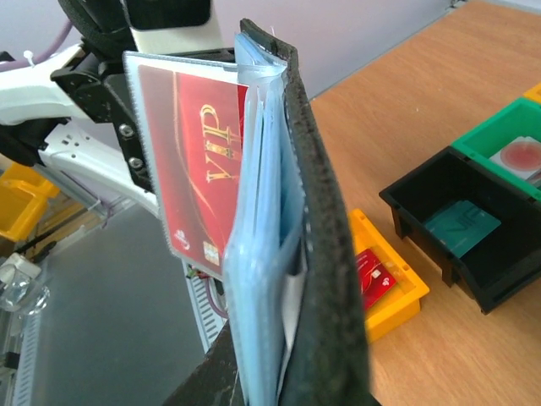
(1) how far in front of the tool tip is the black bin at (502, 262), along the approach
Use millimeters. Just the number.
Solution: 265
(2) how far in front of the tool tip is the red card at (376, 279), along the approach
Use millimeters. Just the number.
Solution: 286
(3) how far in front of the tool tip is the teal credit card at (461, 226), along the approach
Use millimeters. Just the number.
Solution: 316
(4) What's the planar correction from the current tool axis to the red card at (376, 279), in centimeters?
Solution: 14.3 to the right, 21.8 down
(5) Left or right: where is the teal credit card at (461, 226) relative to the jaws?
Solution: right
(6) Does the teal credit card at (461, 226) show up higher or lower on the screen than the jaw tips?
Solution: Higher.
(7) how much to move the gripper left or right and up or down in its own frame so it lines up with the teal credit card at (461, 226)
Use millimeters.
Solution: 256 to the right, 152 down
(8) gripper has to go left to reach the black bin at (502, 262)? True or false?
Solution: False.
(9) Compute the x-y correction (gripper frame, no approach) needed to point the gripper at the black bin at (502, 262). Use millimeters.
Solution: 288 to the right, 175 down
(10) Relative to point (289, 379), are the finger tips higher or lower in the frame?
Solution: Higher.
